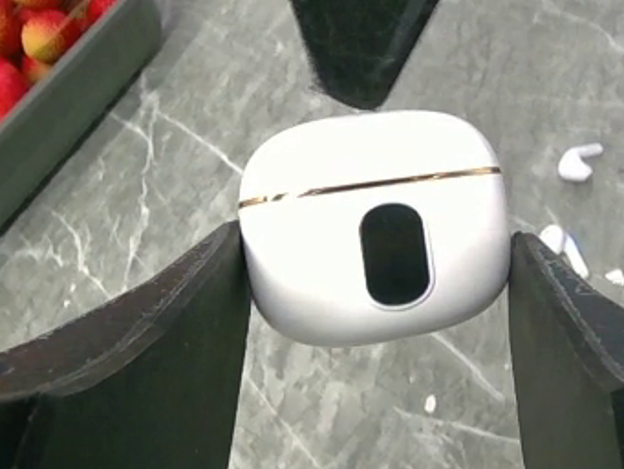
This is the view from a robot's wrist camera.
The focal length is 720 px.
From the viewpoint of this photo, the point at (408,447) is 318 millimetres away.
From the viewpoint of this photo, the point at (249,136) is 480 millimetres away.
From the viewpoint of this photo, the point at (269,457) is 338 millimetres away.
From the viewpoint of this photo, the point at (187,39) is 576 millimetres away.
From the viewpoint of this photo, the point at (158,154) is 498 millimetres away.
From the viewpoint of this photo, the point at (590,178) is 368 millimetres away.
